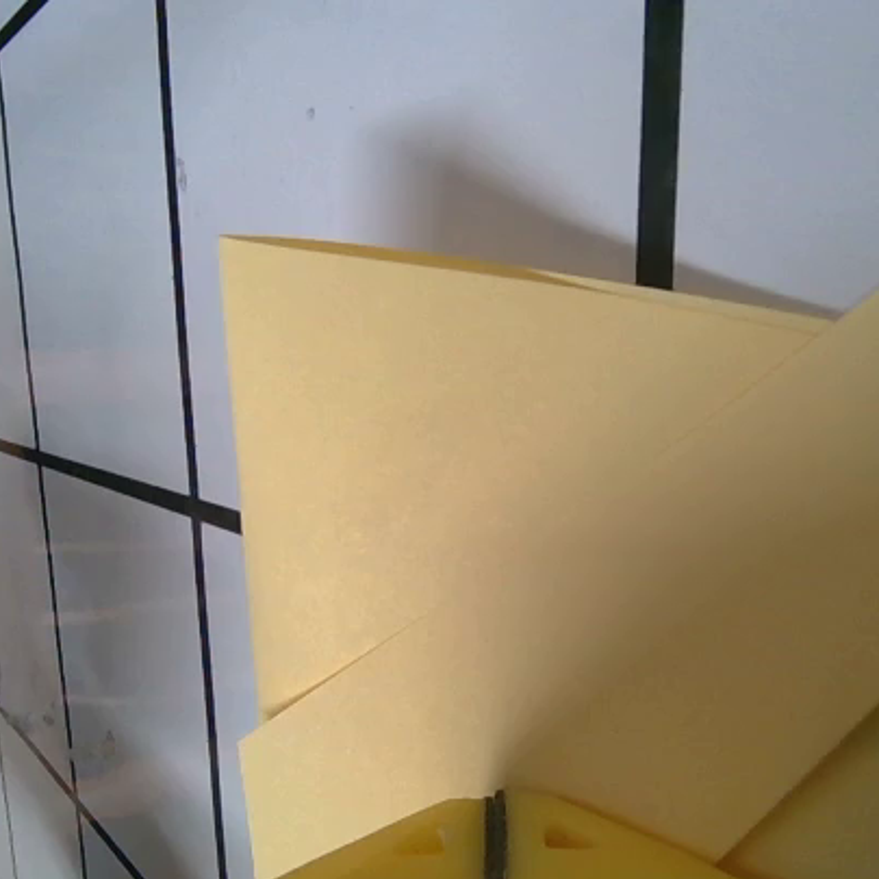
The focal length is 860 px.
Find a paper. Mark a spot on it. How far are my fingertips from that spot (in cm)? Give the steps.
Where the fingertips would meet: at (498, 846), depth: about 9.3 cm
Paper: at (676, 617), depth: about 7.5 cm
Forward = object depth - fingertip depth = 7.5 - 9.3 = -1.8 cm
Right of the fingertips: about 1.5 cm
Down from the fingertips: about -2.7 cm
Straight-line distance = sqrt(forward^2 + right^2 + down^2) = sqrt((-1.8)^2 + 1.5^2 + (-2.7)^2) = 3.6 cm
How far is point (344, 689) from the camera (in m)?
0.116
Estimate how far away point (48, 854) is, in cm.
28.6
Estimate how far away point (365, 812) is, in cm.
11.8
